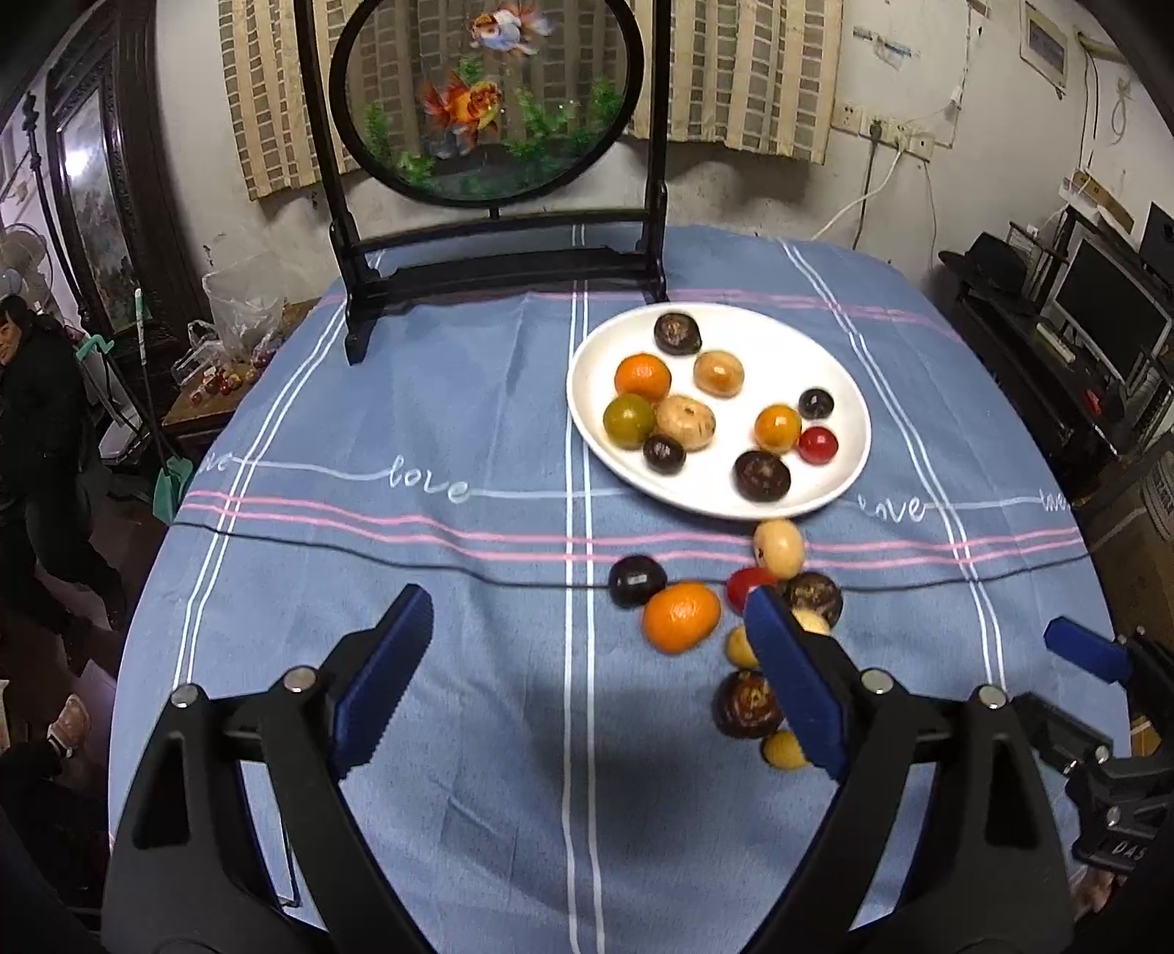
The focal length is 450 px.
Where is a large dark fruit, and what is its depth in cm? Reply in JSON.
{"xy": [637, 577], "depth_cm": 25.9}
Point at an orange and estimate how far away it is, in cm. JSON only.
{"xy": [682, 614], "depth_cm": 22.8}
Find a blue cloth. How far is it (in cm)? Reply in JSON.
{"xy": [552, 793], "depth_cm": 19.4}
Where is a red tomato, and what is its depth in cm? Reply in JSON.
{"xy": [735, 591], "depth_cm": 25.5}
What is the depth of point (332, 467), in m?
0.336
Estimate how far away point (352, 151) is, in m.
0.328
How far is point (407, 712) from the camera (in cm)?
22.2
